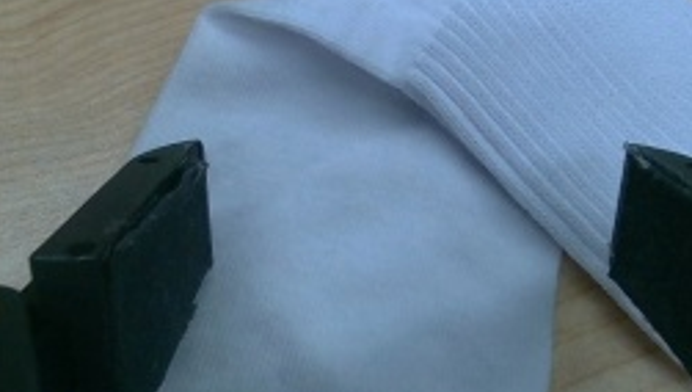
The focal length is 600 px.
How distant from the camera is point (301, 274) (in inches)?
4.23

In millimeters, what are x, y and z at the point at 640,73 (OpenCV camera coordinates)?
(60, -25, 118)

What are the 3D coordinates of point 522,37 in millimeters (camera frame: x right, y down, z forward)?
(34, -31, 113)

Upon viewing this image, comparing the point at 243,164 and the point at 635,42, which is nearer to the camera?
the point at 243,164

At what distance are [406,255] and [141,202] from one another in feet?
0.173

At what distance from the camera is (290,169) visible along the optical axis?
0.101m

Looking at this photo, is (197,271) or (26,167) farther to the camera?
(26,167)

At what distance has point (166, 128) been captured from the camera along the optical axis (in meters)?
0.110

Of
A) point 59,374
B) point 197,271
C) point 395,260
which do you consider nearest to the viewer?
point 59,374

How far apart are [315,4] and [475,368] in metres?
0.070

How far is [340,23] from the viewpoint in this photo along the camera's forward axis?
0.106m

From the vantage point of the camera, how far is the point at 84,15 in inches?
4.89

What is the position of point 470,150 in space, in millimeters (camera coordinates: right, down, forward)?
(21, -8, 103)

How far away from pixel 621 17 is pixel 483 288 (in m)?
0.065

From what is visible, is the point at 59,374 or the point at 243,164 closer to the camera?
the point at 59,374

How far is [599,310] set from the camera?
113 mm

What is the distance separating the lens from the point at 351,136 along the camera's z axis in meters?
0.104

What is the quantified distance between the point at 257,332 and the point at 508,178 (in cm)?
4.9

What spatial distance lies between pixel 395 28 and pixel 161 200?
5.3 cm

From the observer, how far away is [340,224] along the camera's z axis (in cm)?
10.8

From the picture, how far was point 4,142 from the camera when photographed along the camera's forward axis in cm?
11.3

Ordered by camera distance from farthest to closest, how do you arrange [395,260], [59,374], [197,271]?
[395,260], [197,271], [59,374]
